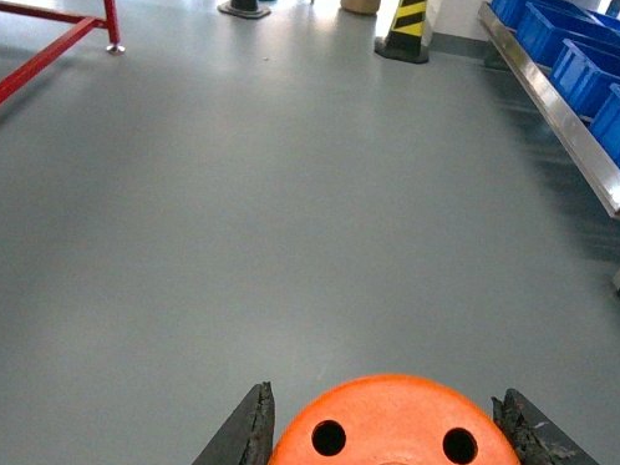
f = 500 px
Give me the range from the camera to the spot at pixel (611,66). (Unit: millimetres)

2103 mm

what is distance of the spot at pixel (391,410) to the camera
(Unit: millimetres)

79 mm

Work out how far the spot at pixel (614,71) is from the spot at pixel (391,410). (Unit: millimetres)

2512 mm

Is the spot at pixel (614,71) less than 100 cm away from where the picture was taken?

No

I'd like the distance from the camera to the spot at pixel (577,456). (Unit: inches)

2.6 in

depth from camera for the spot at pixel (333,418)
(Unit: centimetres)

7.9 cm

